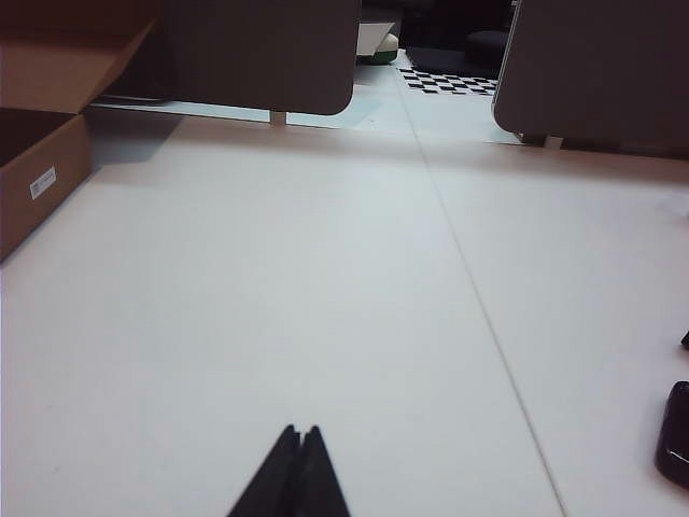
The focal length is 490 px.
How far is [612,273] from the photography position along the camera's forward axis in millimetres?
446

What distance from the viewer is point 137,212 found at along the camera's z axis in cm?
44.9

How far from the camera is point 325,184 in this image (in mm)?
545

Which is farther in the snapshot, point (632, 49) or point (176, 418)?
point (632, 49)

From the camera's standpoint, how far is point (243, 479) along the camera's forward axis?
241 millimetres

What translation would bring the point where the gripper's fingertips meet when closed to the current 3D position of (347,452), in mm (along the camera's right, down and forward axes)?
(7, 66, 163)

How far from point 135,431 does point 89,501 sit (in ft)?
0.13

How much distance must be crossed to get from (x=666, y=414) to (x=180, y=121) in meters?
0.63

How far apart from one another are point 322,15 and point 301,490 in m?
0.64

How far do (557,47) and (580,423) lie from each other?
558mm

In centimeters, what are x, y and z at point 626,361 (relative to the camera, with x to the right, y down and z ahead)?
(19.3, 7.3, 34.4)

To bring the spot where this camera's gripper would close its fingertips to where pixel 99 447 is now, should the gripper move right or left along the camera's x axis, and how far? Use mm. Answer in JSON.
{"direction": "left", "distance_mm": 117}

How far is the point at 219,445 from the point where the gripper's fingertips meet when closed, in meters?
0.18

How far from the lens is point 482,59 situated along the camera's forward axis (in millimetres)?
1150

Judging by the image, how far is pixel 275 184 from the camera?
1.735 ft

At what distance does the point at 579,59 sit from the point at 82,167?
0.64 m

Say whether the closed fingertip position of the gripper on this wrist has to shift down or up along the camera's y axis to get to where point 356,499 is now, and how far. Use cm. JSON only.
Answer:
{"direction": "down", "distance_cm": 8.0}

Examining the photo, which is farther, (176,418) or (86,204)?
(86,204)

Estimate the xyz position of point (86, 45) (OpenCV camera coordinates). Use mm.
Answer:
(-312, -250, 581)

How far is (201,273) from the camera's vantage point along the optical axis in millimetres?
381

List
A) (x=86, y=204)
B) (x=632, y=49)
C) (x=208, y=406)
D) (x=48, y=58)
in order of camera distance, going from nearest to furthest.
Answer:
(x=208, y=406)
(x=86, y=204)
(x=48, y=58)
(x=632, y=49)

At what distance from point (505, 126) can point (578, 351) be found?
46.9 cm

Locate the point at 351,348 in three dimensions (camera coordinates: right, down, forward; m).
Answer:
(0.001, 0.061, 0.326)

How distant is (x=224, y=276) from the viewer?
38.0 centimetres

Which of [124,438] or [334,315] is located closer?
[124,438]

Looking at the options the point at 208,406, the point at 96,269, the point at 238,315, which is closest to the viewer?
the point at 208,406

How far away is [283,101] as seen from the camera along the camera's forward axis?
680 millimetres
